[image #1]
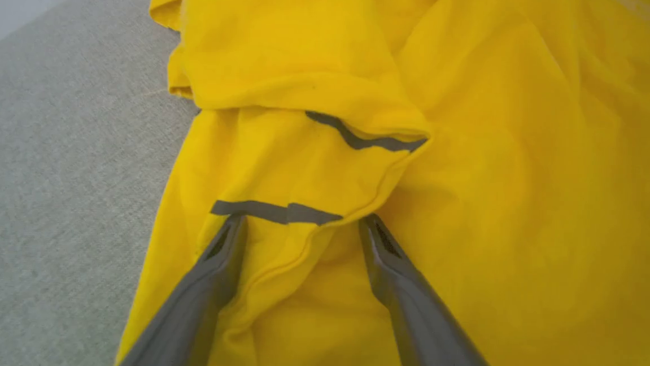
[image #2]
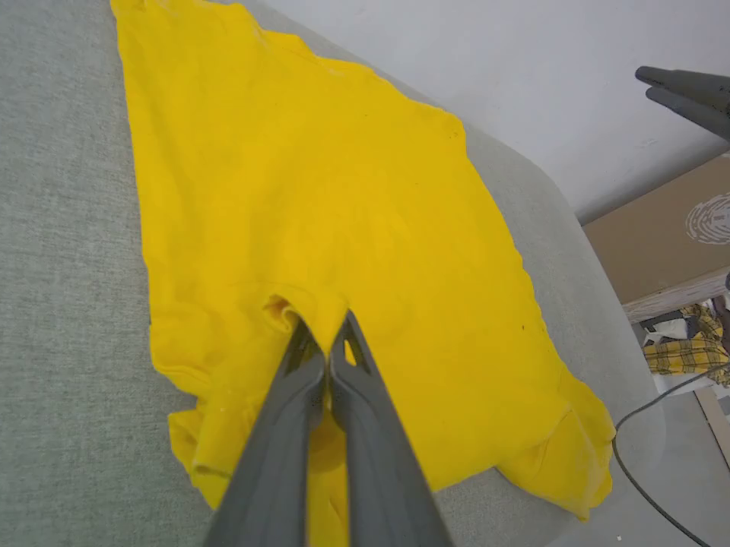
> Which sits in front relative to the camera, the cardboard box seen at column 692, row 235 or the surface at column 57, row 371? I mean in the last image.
The surface at column 57, row 371
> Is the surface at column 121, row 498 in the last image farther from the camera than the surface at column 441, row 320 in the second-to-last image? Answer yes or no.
Yes
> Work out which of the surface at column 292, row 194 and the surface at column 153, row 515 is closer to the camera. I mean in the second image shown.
The surface at column 153, row 515
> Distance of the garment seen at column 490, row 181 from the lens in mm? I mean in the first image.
111 mm
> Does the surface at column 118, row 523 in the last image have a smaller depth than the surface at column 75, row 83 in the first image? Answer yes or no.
Yes
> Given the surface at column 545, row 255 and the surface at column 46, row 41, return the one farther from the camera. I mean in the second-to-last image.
The surface at column 46, row 41
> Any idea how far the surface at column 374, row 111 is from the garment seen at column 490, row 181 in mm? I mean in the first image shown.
54 mm
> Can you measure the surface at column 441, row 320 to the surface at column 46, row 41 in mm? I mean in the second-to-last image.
267 mm
